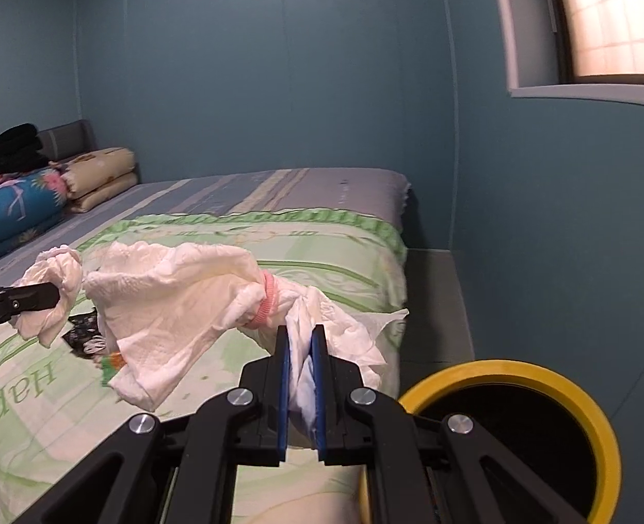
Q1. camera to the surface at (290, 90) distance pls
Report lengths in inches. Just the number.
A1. 59.7

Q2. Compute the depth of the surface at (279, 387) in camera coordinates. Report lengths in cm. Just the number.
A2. 8.3

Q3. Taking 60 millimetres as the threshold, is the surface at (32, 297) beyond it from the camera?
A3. yes

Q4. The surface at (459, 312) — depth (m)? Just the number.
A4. 1.250

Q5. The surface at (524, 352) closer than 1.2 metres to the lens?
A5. yes

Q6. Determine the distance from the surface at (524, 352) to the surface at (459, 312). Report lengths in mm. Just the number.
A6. 667

